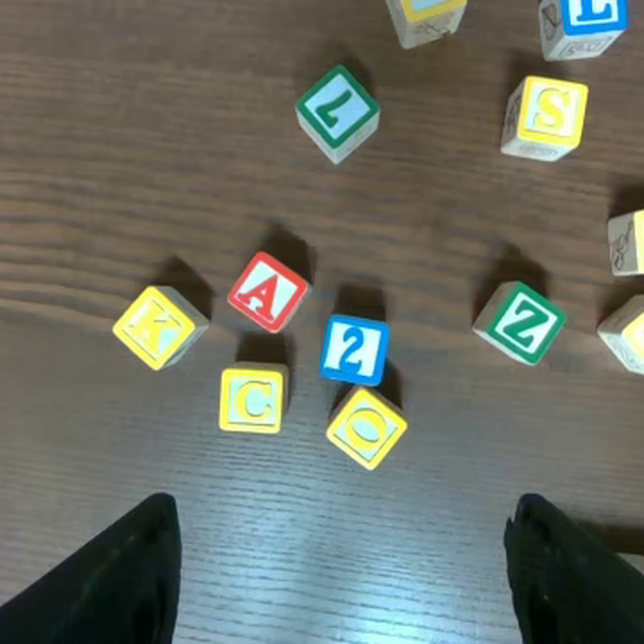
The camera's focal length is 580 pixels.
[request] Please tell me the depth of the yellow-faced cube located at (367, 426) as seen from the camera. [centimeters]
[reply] 27.9
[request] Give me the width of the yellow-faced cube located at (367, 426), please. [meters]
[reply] 0.031
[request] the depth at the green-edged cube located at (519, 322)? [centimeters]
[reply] 27.6
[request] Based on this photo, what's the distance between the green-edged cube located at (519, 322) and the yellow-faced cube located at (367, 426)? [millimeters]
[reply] 88
